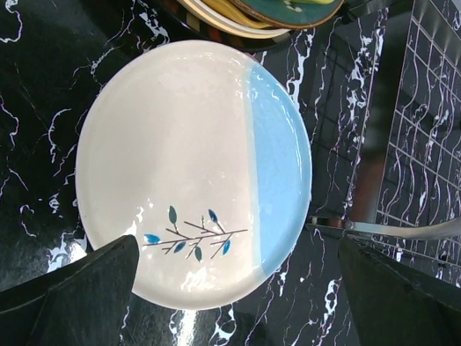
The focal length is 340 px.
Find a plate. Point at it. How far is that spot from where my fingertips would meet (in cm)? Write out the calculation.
Where the fingertips would meet: pixel (239, 241), depth ≈ 14.9 cm
Plate: pixel (194, 154), depth ≈ 26.5 cm
Forward = object depth - fingertip depth = 26.5 - 14.9 = 11.6 cm
Right of the fingertips ≈ -3.6 cm
Down from the fingertips ≈ -5.2 cm
Total distance = √(forward² + right² + down²) = √(11.6² + (-3.6)² + (-5.2)²) = 13.2 cm
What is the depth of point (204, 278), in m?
0.28
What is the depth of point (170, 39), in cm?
28.3
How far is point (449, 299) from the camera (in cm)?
7.8
